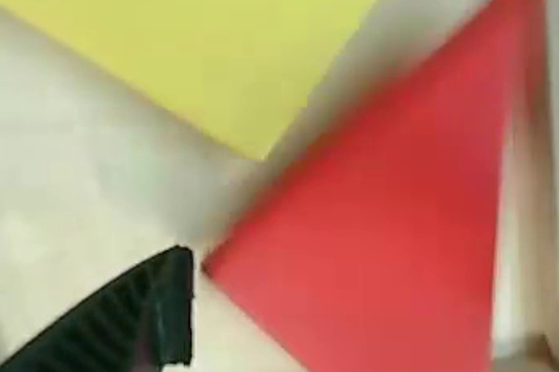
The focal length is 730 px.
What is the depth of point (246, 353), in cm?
13.3
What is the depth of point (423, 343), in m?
0.123
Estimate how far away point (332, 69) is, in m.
0.118
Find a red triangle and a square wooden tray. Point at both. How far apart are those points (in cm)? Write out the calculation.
Red triangle: at (364, 259), depth ≈ 11.9 cm
Square wooden tray: at (13, 177), depth ≈ 11.8 cm
Difference in the image plane ≈ 5.8 cm
Depth difference = 11.9 - 11.8 = 0.1 cm
Total distance = √(difference in the image plane² + depth difference²) = √(5.8² + 0.1²) = 5.8 cm
